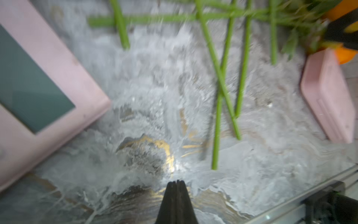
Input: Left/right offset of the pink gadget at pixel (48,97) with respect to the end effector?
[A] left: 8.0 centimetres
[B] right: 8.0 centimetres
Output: A
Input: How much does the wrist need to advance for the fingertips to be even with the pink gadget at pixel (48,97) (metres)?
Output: 0.013 metres.
